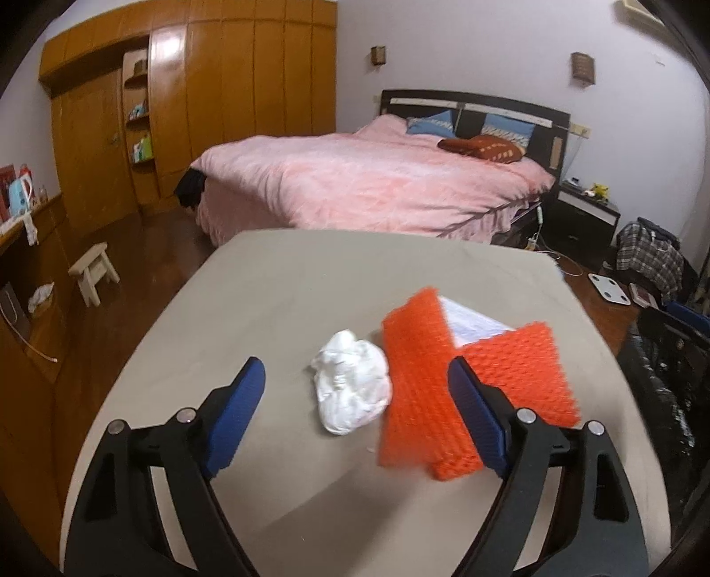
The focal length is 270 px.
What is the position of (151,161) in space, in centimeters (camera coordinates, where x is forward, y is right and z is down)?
(200.0, -215.5, -136.3)

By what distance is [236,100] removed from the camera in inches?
86.12

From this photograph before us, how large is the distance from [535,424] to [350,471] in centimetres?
13.8

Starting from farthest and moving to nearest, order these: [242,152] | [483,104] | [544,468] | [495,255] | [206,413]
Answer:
[483,104], [242,152], [495,255], [206,413], [544,468]

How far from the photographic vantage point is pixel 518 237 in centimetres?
136.7

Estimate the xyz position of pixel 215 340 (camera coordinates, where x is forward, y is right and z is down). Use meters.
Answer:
(0.252, -0.146, 0.050)

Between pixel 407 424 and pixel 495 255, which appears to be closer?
pixel 407 424

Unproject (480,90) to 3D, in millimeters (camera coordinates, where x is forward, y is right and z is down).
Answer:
(1714, 1080, -1756)

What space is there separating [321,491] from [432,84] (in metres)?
2.94

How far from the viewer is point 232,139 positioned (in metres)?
2.42

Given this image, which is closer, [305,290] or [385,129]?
[305,290]

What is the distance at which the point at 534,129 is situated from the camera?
149.0 cm

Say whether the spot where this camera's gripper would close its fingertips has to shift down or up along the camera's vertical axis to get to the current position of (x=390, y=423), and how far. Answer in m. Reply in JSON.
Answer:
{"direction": "down", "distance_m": 0.058}

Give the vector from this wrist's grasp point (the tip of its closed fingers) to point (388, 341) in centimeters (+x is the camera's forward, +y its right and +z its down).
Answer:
(9.3, 2.7, 0.6)

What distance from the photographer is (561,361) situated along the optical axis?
22.5cm

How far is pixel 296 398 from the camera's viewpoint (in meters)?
0.20

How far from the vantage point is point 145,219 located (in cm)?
214.6

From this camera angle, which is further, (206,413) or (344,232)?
(344,232)

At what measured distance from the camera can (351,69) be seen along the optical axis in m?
2.58

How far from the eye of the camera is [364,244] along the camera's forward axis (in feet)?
1.36

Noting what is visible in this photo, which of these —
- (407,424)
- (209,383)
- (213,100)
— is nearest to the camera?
(407,424)

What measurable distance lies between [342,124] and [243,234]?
11.179 ft

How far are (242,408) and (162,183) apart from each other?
3038mm

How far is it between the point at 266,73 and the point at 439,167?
271.3cm

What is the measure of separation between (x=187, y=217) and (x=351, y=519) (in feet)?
8.57

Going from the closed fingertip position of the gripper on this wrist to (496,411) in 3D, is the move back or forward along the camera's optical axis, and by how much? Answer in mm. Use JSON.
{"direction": "back", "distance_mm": 58}

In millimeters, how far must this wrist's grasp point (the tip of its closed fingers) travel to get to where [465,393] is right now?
56
